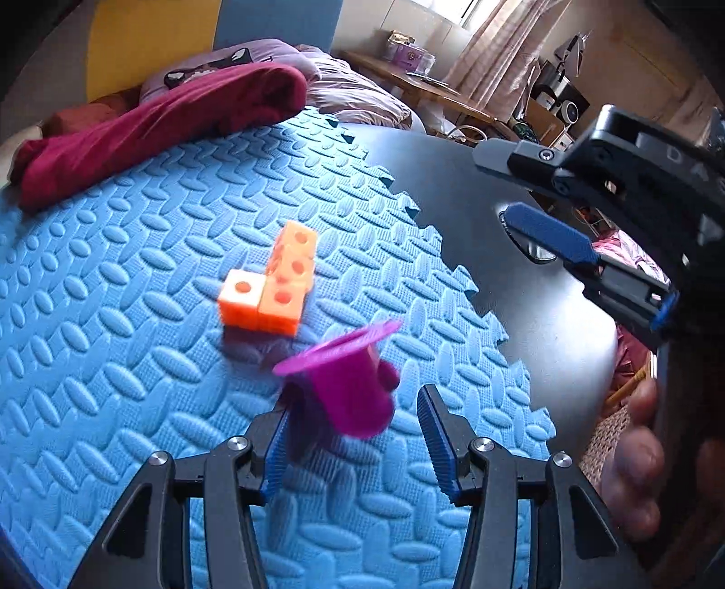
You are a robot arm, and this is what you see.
distance from camera to the point at [238, 237]? A rough figure will do. Answer: Roughly 6 inches
Not the pixel distance, the real one: how far is the point at [546, 115] from the point at [595, 251]? A rough figure will do. Answer: Roughly 78 inches
the camera and the point at [546, 115] more than 30 inches apart? Answer: Yes
